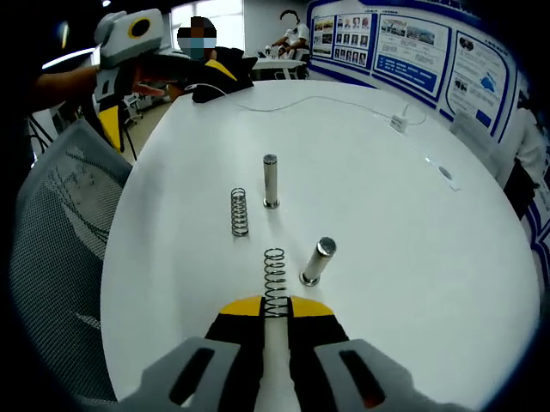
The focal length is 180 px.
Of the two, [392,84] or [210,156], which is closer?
[210,156]

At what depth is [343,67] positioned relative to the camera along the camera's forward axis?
2364 millimetres

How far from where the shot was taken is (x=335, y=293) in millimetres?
133

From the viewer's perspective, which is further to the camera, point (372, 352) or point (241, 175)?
point (241, 175)

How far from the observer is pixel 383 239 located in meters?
0.165

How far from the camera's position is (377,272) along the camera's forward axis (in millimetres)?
143

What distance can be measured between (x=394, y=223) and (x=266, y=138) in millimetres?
225

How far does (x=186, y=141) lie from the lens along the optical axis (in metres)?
0.283

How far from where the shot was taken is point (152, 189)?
0.206 metres

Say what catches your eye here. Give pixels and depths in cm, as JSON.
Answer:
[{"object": "spring", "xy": [275, 280], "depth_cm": 13.9}]

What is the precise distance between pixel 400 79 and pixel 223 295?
2.733 meters

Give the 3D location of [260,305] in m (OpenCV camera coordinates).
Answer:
(-0.011, 0.058, 0.103)

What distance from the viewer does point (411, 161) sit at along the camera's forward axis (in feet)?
0.862

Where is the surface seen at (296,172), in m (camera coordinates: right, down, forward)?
(0.023, -0.051, 0.225)

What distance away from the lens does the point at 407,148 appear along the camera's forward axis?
0.971ft

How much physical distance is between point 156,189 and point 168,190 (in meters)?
0.023

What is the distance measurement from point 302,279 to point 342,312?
4.4 centimetres

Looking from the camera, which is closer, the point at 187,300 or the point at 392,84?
the point at 187,300
